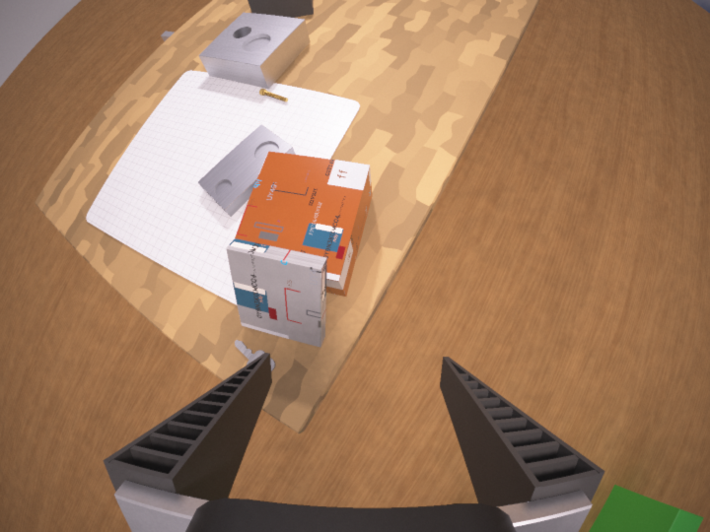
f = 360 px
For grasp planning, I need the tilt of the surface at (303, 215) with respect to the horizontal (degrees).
0
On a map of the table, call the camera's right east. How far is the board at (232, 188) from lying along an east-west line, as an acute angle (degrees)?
47
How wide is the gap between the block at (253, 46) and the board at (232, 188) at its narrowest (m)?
0.08
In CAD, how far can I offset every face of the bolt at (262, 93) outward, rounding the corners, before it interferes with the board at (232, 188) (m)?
0.05
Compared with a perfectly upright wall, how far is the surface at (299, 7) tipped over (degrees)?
0
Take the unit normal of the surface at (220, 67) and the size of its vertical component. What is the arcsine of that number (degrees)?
0
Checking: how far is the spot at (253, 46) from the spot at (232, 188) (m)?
0.22
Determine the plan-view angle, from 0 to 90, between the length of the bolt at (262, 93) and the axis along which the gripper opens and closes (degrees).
30
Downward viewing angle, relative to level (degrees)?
72
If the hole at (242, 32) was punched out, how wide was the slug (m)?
0.03
